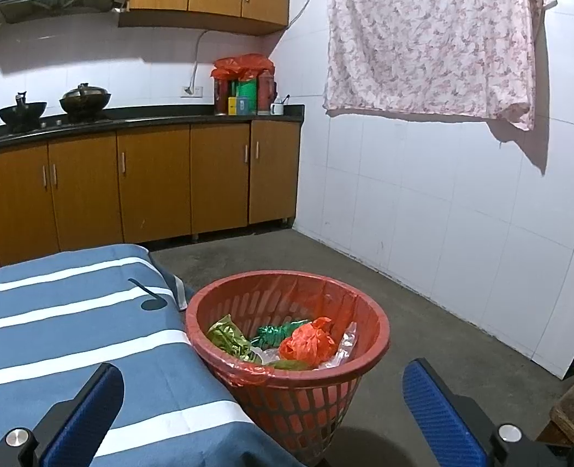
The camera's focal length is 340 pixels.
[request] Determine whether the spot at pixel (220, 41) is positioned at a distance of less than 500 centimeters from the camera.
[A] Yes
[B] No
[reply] [A]
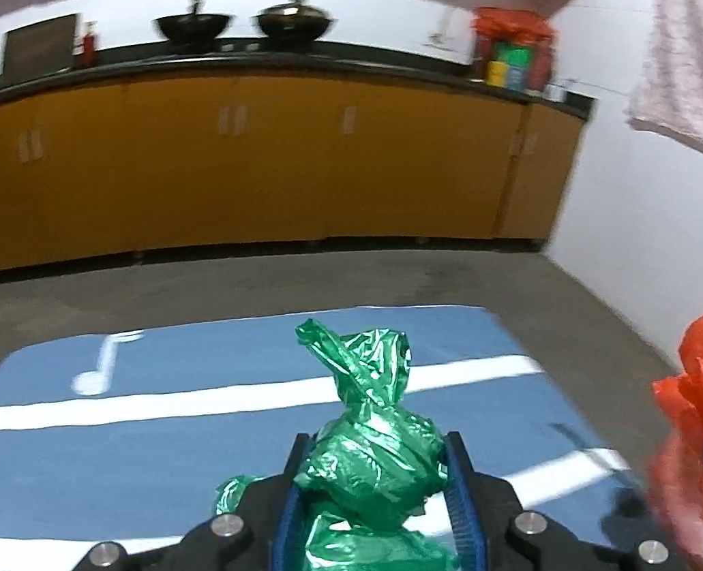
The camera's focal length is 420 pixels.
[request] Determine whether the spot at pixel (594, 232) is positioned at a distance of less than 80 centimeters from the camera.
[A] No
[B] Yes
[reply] [A]
